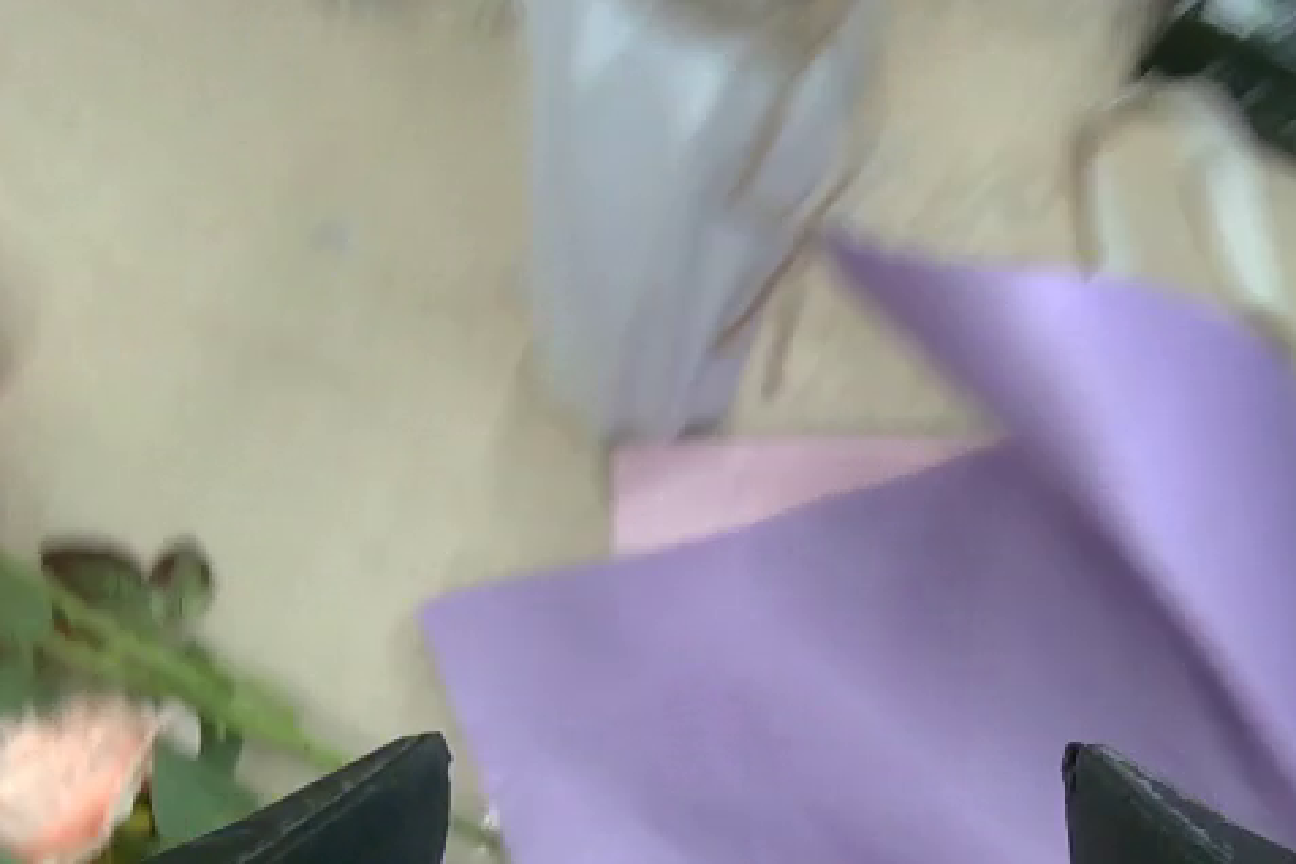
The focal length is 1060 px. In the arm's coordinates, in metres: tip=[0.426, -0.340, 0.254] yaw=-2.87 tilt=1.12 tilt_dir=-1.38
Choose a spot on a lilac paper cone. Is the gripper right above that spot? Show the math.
Lilac paper cone: at (767, 745)
Spot straight below the gripper: (662, 829)
Error right in the image ≈ 0.038 m
Error up in the image ≈ 0.031 m
Image right, in the arm's axes = (cos(yaw), sin(yaw)) = (cos(-2.87), sin(-2.87)) = (-0.963, -0.268)
Image up, in the arm's axes = (-sin(yaw), cos(yaw)) = (0.268, -0.963)
Move = error right × image right + error up × image up = 0.038 × (-0.963, -0.268) + 0.031 × (0.268, -0.963) = (-0.028, -0.040) m
Goal = tip + move = (0.426, -0.340) + (-0.028, -0.040) = (0.398, -0.380) m
Distance to move = √((-0.028)² + (-0.040)²) = 0.049 m
Lined up (within 0.02 m)? 0.049 ≥ 0.02, so no
